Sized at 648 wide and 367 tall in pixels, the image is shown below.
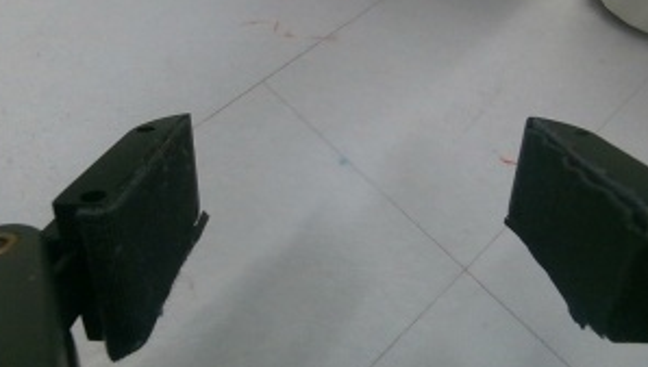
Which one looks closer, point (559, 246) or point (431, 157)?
point (559, 246)

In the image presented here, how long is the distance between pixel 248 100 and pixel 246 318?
74 millimetres

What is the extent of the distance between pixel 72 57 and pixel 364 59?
0.345 ft

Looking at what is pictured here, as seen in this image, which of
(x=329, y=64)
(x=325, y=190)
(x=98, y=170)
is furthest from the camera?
(x=329, y=64)

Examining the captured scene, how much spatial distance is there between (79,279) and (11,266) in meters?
0.011

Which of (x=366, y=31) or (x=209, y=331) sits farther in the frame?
(x=366, y=31)

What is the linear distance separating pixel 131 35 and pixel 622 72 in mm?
182

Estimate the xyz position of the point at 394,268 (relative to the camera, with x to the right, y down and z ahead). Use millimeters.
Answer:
(20, 24, 136)

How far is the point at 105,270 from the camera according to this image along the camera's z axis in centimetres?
7.4

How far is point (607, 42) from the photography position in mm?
179

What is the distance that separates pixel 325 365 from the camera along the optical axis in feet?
0.400

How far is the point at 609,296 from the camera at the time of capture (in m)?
0.078

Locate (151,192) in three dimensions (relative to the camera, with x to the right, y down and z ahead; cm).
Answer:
(-3.1, 0.2, 8.4)

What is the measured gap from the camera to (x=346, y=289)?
0.132m

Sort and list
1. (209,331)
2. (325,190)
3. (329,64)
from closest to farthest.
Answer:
1. (209,331)
2. (325,190)
3. (329,64)

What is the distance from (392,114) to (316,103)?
0.026 meters

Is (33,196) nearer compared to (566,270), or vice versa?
(566,270)

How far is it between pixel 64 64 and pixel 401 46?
12.2 centimetres

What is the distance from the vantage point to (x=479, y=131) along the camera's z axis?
15.9 cm

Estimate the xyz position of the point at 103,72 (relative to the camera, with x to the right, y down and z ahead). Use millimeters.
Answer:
(-78, -39, 166)

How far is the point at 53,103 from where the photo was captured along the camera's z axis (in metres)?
0.159

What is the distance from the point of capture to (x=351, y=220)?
0.466 ft

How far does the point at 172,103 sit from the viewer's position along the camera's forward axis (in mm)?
160
